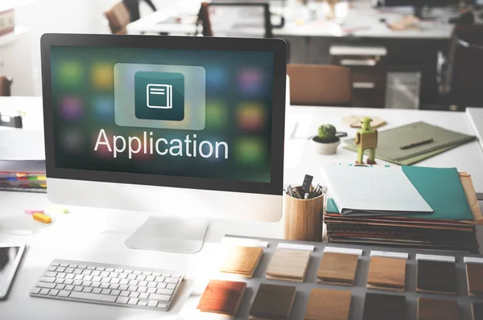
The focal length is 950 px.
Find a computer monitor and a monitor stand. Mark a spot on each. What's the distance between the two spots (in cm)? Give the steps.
Computer monitor: at (167, 130), depth ≈ 212.9 cm
Monitor stand: at (170, 235), depth ≈ 223.2 cm
Offset across the image ≈ 24.3 cm
Depth offset = 223.2 - 212.9 = 10.3 cm
Total distance = √(offset across the image² + depth offset²) = √(24.3² + 10.3²) = 26.4 cm
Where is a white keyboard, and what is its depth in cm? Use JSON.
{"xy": [107, 285], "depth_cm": 200.8}
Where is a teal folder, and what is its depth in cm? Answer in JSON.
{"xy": [434, 194], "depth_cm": 221.7}
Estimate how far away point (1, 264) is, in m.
2.098
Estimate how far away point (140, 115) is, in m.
2.134
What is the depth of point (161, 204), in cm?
216.8
